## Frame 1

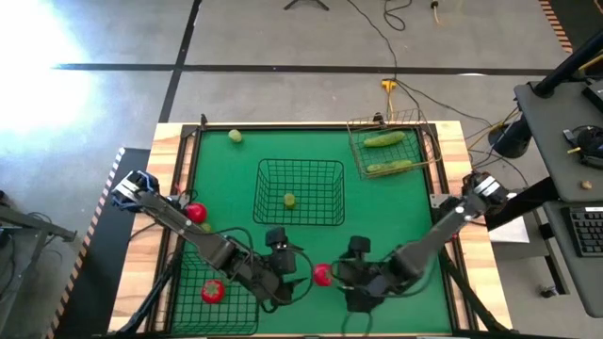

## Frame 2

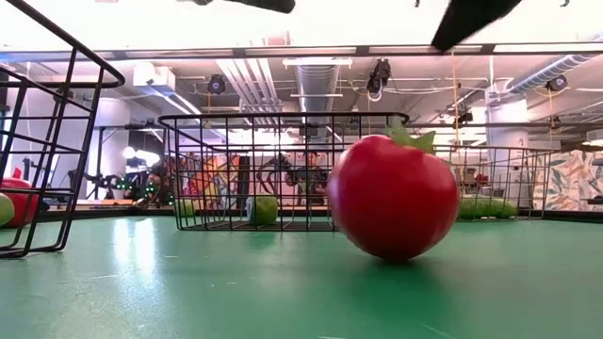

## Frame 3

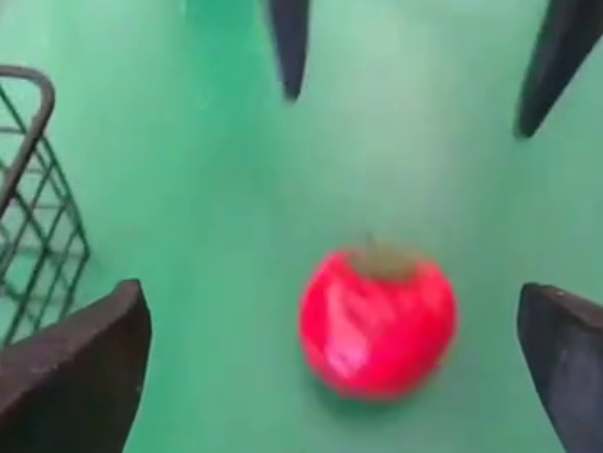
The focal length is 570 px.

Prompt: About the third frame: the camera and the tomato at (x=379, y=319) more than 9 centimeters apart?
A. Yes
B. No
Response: A. Yes

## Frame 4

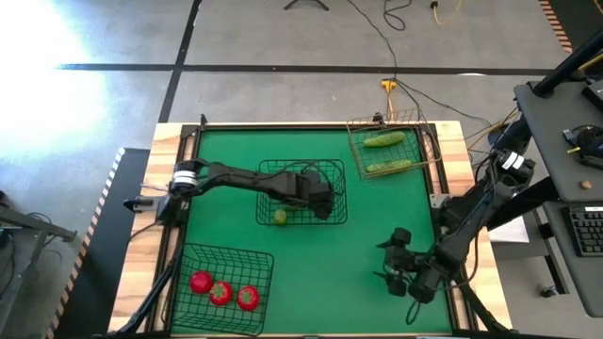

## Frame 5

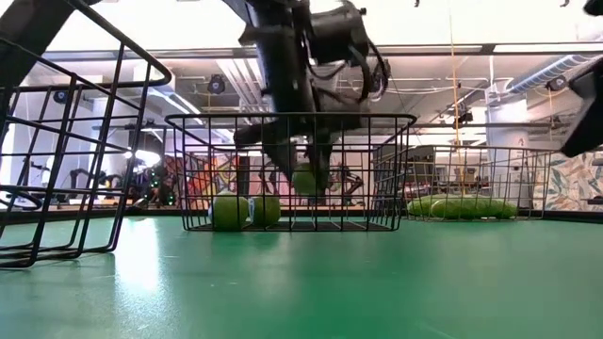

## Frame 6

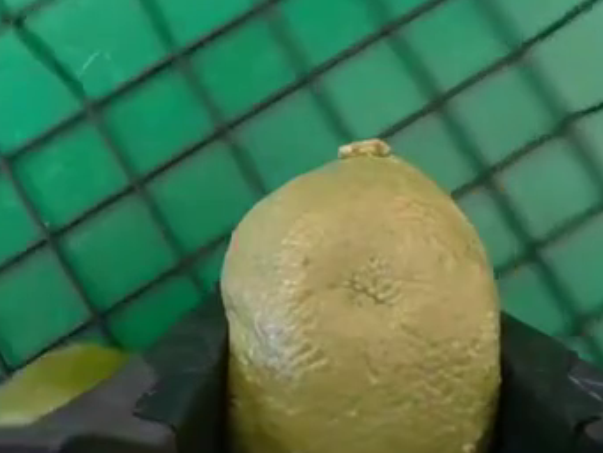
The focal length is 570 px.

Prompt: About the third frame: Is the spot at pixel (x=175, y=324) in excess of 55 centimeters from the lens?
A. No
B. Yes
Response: A. No

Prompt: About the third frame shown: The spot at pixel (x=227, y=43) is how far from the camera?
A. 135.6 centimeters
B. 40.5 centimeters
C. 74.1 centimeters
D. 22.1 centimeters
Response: B. 40.5 centimeters

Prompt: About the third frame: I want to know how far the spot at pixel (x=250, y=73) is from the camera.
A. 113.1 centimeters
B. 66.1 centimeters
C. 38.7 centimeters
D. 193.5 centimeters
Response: C. 38.7 centimeters

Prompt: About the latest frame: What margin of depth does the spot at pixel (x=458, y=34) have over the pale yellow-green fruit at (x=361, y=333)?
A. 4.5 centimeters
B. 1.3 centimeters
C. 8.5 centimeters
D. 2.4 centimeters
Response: C. 8.5 centimeters

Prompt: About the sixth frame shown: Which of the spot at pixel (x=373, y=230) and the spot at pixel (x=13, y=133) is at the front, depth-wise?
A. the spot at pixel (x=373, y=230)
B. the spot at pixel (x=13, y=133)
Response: A. the spot at pixel (x=373, y=230)

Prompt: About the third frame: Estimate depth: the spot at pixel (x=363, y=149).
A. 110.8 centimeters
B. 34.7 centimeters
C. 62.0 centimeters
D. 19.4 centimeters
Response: B. 34.7 centimeters

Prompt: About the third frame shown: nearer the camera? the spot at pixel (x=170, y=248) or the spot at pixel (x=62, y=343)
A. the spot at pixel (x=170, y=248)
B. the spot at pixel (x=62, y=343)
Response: B. the spot at pixel (x=62, y=343)

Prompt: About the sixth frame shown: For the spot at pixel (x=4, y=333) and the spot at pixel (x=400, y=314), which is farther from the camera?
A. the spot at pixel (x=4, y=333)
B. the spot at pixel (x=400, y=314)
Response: A. the spot at pixel (x=4, y=333)

